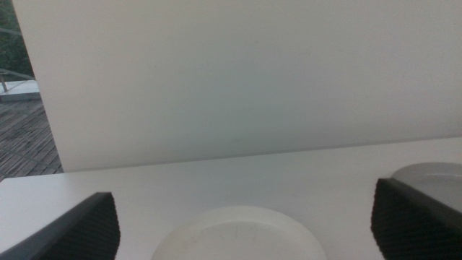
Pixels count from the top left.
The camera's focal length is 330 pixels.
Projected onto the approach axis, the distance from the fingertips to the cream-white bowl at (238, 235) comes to 0.232m.
